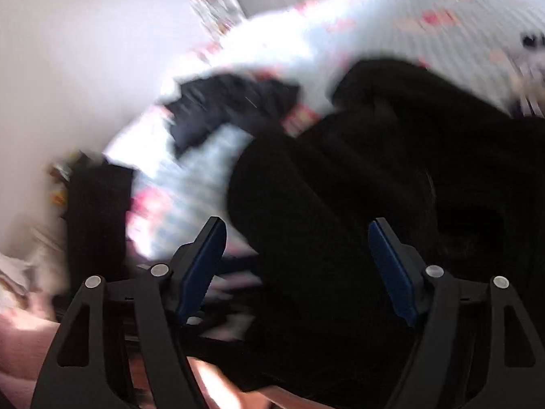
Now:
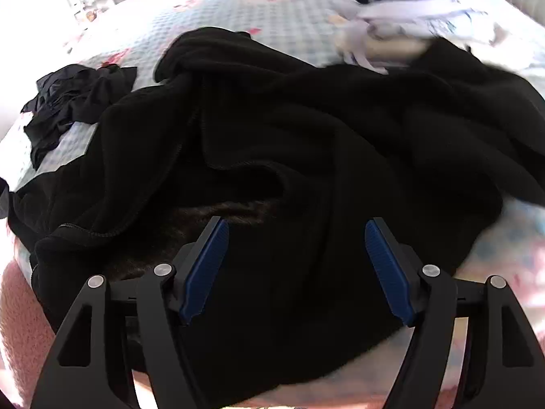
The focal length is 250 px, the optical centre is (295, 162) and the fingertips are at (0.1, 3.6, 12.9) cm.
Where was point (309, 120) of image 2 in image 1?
[516, 165]
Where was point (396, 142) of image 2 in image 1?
out of view
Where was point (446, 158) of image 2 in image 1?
out of view
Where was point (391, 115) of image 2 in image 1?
out of view
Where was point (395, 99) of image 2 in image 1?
out of view
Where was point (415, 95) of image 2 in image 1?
out of view
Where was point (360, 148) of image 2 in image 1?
out of view
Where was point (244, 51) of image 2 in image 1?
[444, 90]
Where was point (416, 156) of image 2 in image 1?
out of view
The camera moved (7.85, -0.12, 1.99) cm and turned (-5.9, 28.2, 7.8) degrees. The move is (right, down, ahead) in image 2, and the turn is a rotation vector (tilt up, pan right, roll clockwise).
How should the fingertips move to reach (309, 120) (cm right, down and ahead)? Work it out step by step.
Match in image 1: (516, 165)
Lens distortion: too large to triangulate
Depth by eye ≈ 19.8 cm
Right of the camera = (x − centre x) × depth / focal length = (309 − 295) × 19.8 / 250 = 1.1 cm
Down from the camera = (y − centre y) × depth / focal length = (120 − 162) × 19.8 / 250 = -3.3 cm
Offset = (right, down, depth) − fingertips = (1.1, -3.3, 19.8) − (0.1, 3.6, 12.9) = (1.0, -6.9, 6.9) cm
Between the fingers? no
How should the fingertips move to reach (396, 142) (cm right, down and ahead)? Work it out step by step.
Match in image 1: out of view, so can't triangulate
Depth by eye ≈ 18.7 cm
Right of the camera ≈ 8.1 cm
Down from the camera ≈ -1.5 cm
Offset = (right, down, depth) − fingertips = (8.1, -1.5, 18.7) − (0.1, 3.6, 12.9) = (8.0, -5.1, 5.8) cm
Between the fingers? no
